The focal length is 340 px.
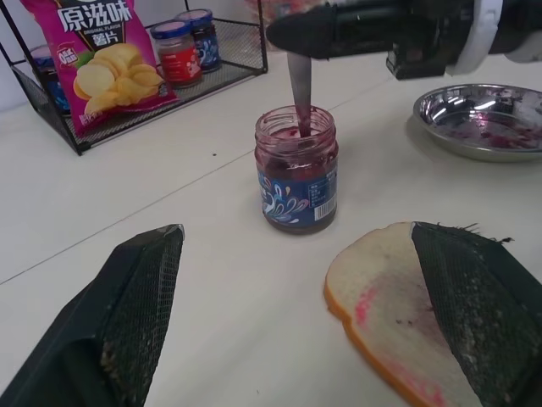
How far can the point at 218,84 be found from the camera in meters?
0.518

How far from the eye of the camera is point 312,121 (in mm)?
234

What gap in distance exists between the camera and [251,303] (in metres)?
0.218

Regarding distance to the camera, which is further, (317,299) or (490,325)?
(317,299)

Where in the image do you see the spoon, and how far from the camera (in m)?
[298, 94], 0.233 m

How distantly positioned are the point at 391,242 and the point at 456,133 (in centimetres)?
18.3

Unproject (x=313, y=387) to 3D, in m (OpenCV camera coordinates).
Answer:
(0.023, 0.095, 0.176)

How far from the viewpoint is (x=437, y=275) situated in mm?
87

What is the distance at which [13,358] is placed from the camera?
0.205m

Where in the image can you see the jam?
(291, 137)

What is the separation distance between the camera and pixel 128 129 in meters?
0.433

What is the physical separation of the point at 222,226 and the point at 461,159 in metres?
0.226

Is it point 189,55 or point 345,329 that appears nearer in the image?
point 345,329

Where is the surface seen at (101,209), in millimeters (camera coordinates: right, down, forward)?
(-156, 4, 310)

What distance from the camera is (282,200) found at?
23.4cm

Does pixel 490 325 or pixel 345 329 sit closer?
pixel 490 325

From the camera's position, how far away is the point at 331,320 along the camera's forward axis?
0.204m

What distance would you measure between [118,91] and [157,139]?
0.078m

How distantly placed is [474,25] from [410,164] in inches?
5.75
